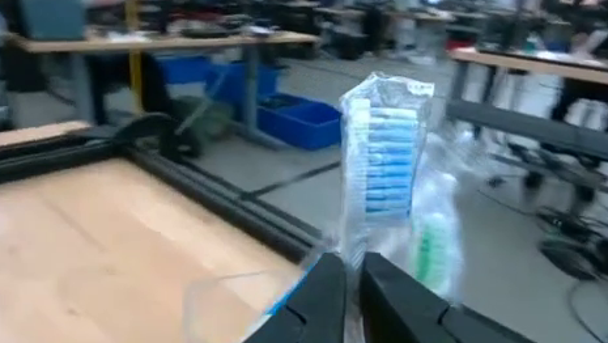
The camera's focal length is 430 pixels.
Less than 3 m between the lens and the spot at pixel (71,67)? -> Yes
How far does the spot at pixel (498,287) lie from the point of view of this shot, in meters? Round it. -> 1.7 m
From where this photo was taken, how far away is the spot at pixel (266,18), in meters? Round it. -> 3.1 m
Does the spot at pixel (183,8) lie beyond 3.3 m of the camera? -> No
i need the depth for the spot at pixel (467,115)
In meters, please. Round it. -> 2.4 m
